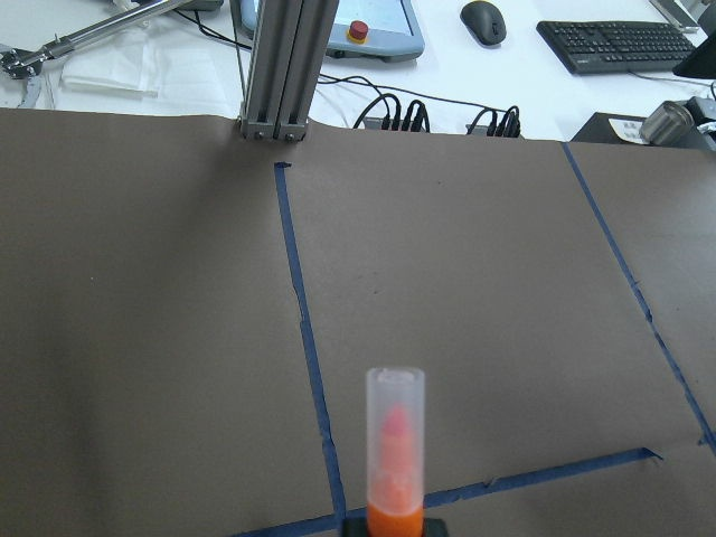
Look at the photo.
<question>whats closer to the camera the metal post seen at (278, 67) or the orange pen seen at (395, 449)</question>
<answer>the orange pen</answer>
